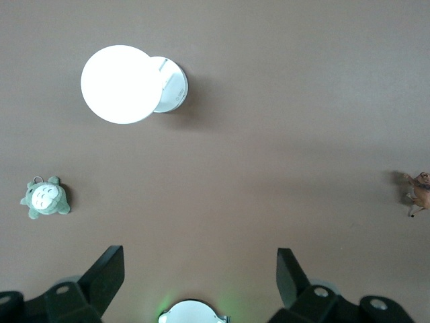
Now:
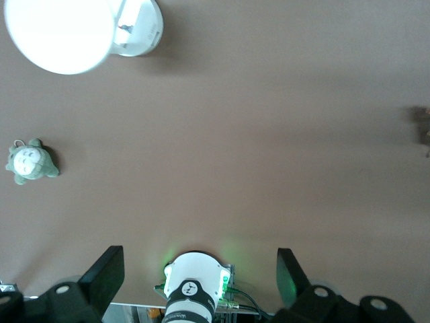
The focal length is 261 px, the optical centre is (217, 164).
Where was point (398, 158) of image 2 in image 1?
[384, 216]
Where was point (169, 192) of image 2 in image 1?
[174, 236]
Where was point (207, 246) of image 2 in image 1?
[204, 295]
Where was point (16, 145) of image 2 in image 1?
[35, 181]
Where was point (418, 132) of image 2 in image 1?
[399, 194]
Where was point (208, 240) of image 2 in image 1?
[206, 288]
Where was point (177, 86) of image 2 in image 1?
[193, 140]
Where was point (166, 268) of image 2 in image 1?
[160, 318]
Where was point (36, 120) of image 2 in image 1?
[60, 160]
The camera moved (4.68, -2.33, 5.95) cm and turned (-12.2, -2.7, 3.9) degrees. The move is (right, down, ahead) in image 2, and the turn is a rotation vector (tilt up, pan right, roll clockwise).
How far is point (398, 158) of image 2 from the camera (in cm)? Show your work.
Match in image 1: (384, 216)
Lens distortion: small
With the camera's turn undone = (384, 216) rotated by (12.2, 2.7, -3.9) degrees = (401, 149)
Shift in y = 149 - 158 = -9 px, too small to triangulate
Depth: about 56.5 cm
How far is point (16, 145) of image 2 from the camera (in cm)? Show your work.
Match in image 1: (35, 181)
Lens distortion: small
With the camera's turn undone = (35, 181) rotated by (12.2, 2.7, -3.9) degrees = (52, 137)
Shift in x = 52 - 16 = 36 px
Pixels from centre = 52 - 217 = -165 px
Depth = (focal length * move right - pixels from centre * move ahead) / shift = (261 * 4.68 - (-165) * 5.95) / 36 = (1221.48 - (-981.75)) / 36 = 2203.23 / 36 = 61.2 cm
